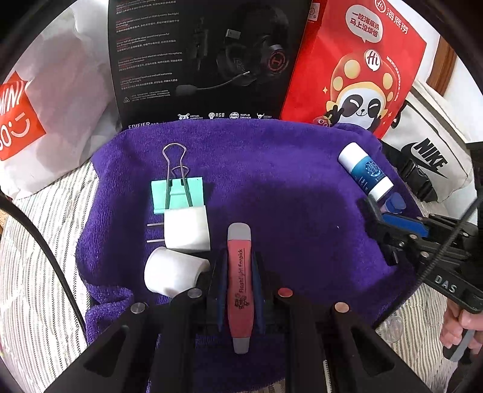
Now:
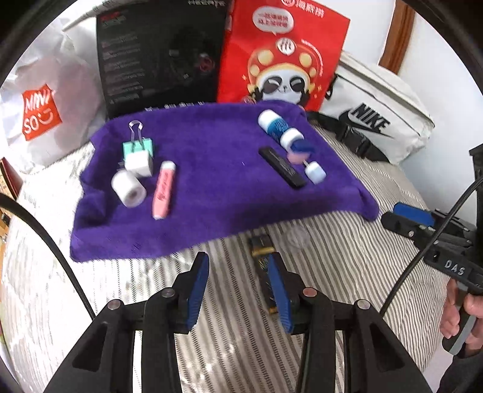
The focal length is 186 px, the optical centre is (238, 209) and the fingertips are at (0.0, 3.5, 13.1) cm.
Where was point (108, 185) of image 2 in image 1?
[137, 277]
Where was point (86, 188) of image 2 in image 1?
[95, 292]
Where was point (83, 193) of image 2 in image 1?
[92, 301]
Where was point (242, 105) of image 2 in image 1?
[319, 128]
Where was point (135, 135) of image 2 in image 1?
[171, 167]
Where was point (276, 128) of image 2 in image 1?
[366, 173]
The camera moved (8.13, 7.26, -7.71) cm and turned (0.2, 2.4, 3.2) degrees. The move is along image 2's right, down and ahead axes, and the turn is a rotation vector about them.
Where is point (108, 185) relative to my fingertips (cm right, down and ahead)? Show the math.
In image 1: (137, 277)
Lens distortion: too large to triangulate
Depth by eye ~ 18.2 cm
Right of the camera ~ -15.6 cm
Down from the camera ~ -3.0 cm
From the fingertips = (right, down, depth) - fingertips = (-15.6, -3.0, 18.2) - (0.0, 3.5, 13.1) = (-15.6, -6.5, 5.1) cm
Would the fingertips close on that exact spot? no
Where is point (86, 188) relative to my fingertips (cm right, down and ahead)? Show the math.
In image 1: (95, 292)
Lens distortion: too large to triangulate
Depth by eye ~ 14.8 cm
Right of the camera ~ -16.3 cm
Down from the camera ~ -2.3 cm
From the fingertips = (right, down, depth) - fingertips = (-16.3, -2.3, 14.8) - (0.0, 3.5, 13.1) = (-16.3, -5.8, 1.7) cm
Would the fingertips close on that exact spot? no
